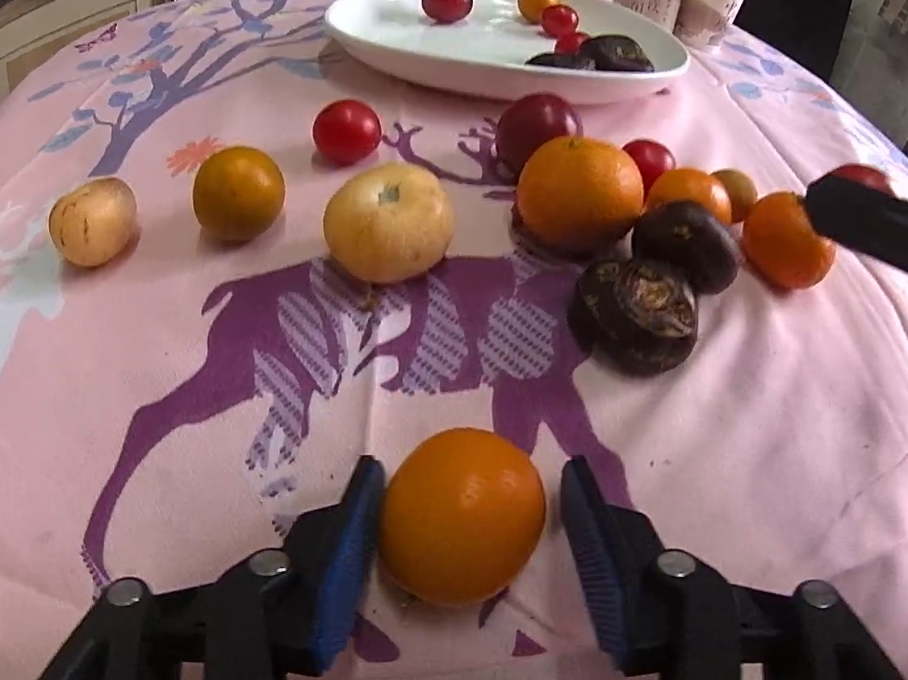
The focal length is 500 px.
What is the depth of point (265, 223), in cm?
17.0
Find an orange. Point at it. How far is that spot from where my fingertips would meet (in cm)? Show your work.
Where the fingertips would meet: pixel (470, 477), depth ≈ 13.1 cm
Orange: pixel (463, 516), depth ≈ 9.8 cm
Forward = object depth - fingertip depth = 9.8 - 13.1 = -3.3 cm
Right of the fingertips ≈ -0.1 cm
Down from the fingertips ≈ 0.0 cm
Straight-line distance = sqrt(forward^2 + right^2 + down^2) = sqrt((-3.3)^2 + (-0.1)^2 + 0.0^2) = 3.3 cm
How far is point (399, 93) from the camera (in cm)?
25.5
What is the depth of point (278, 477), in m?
0.125
